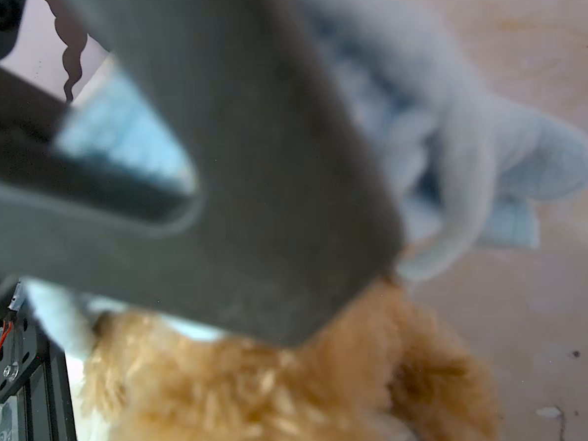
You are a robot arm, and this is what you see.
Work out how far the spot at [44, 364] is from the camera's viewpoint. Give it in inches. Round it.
10
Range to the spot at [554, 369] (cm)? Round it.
14
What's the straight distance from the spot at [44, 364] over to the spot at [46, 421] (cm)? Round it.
5
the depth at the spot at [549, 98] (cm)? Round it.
17
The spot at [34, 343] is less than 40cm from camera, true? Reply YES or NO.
YES.
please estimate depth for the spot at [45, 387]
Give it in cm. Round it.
25
